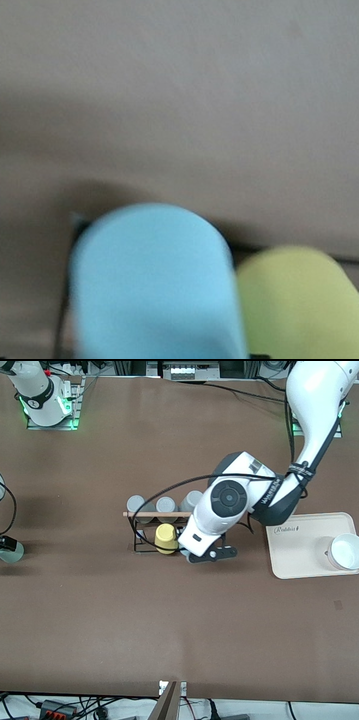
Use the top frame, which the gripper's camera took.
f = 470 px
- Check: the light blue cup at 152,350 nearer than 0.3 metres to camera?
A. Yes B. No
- A. Yes
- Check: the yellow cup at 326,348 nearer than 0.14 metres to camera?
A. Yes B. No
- B. No
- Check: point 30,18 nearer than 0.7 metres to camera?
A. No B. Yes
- B. Yes
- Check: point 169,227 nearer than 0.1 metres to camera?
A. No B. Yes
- A. No
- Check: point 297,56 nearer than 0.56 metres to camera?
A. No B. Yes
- B. Yes
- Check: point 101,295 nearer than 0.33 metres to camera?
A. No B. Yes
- B. Yes
